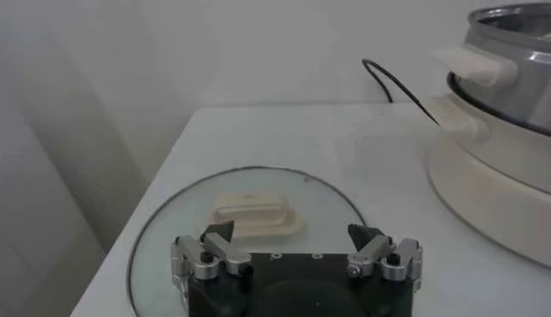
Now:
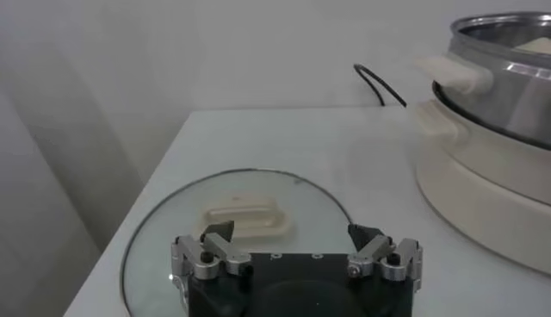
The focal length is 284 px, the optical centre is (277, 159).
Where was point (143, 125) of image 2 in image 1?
[147, 123]
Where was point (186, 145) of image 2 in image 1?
[192, 142]
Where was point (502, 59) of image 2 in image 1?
[525, 49]
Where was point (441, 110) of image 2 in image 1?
[457, 104]
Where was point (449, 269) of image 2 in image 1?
[467, 269]
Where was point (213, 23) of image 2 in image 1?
[218, 19]
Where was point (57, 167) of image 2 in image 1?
[61, 166]
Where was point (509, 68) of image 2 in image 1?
[532, 58]
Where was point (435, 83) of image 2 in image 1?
[451, 75]
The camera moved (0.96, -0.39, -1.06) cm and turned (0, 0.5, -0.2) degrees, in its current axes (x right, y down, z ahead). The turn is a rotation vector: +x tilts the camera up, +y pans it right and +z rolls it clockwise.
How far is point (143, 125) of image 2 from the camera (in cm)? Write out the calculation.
Same point in image 1: (147, 123)
Lens distortion: small
Without the rotation = (147, 123) rotated by (0, -0.5, 0.2) degrees = (144, 122)
Disparity in y = 122 - 125 = -3 px, too small to triangulate
Depth by eye ≈ 68.4 cm
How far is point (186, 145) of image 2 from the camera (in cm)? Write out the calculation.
Same point in image 1: (192, 142)
Lens distortion: small
Without the rotation = (192, 142) rotated by (0, -0.5, 0.2) degrees = (189, 142)
Disparity in x = 189 - 186 = 3 px, too small to triangulate
Depth by eye ≈ 54.0 cm
